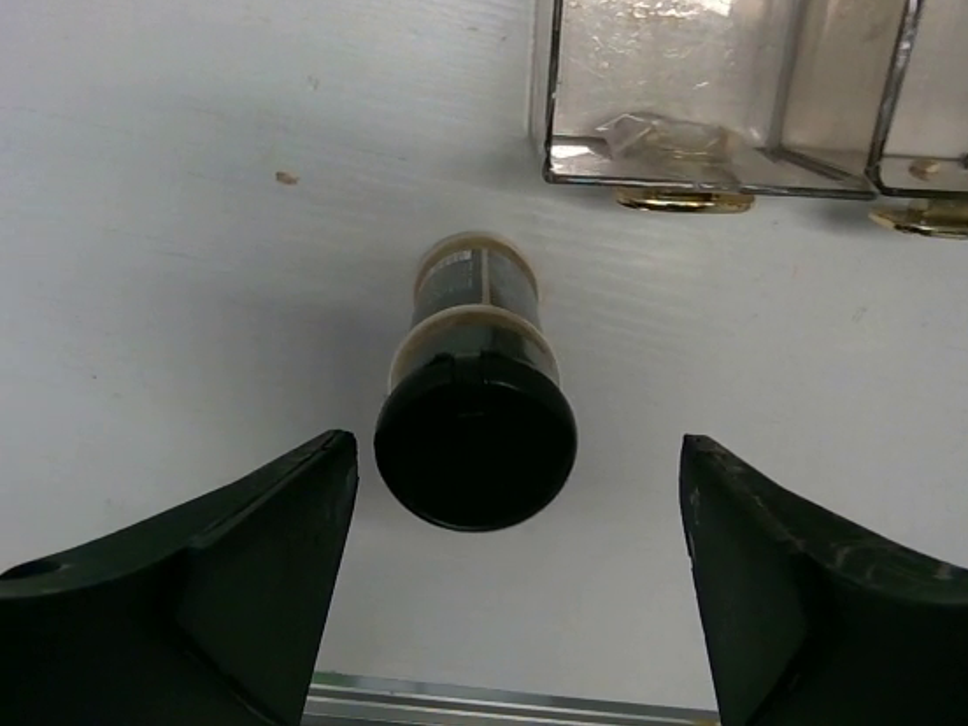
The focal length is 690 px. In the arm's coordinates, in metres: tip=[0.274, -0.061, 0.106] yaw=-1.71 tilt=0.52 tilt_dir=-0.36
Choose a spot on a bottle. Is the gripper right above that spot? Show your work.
Bottle: pixel (474, 427)
Spot straight below the gripper: (514, 448)
Gap right in the image ≈ -0.008 m
Gap up in the image ≈ 0.013 m
Image right, in the arm's axes = (cos(yaw), sin(yaw)) = (cos(-1.71), sin(-1.71)) = (-0.139, -0.990)
Image up, in the arm's axes = (-sin(yaw), cos(yaw)) = (0.990, -0.139)
Move = gap right × image right + gap up × image up = -0.008 × (-0.139, -0.990) + 0.013 × (0.990, -0.139) = (0.014, 0.006) m
Target = tip + move = (0.274, -0.061) + (0.014, 0.006) = (0.288, -0.055) m
Length of the move = √(0.014² + 0.006²) = 0.015 m
Lined up (within 0.02 m)? 0.015 < 0.02, so yes
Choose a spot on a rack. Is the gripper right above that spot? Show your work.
Rack: pixel (728, 67)
Spot straight below the gripper: (514, 448)
Gap right in the image ≈ 0.075 m
Gap up in the image ≈ 0.080 m
Image right, in the arm's axes = (cos(yaw), sin(yaw)) = (cos(-1.71), sin(-1.71)) = (-0.139, -0.990)
Image up, in the arm's axes = (-sin(yaw), cos(yaw)) = (0.990, -0.139)
Move = gap right × image right + gap up × image up = 0.075 × (-0.139, -0.990) + 0.080 × (0.990, -0.139) = (0.069, -0.085) m
Target = tip + move = (0.274, -0.061) + (0.069, -0.085) = (0.343, -0.146) m
Length of the move = √(0.069² + (-0.085)²) = 0.109 m
Lined up (within 0.02 m)? 0.109 ≥ 0.02, so no
